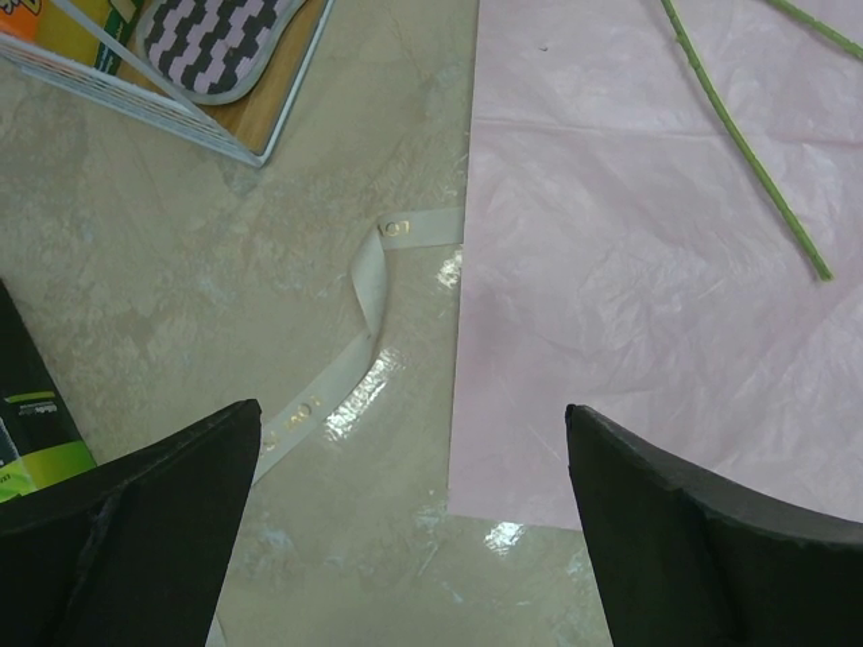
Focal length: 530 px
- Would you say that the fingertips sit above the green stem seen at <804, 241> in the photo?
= no
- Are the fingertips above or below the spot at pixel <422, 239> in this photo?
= below
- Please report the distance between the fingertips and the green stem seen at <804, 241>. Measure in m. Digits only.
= 0.316
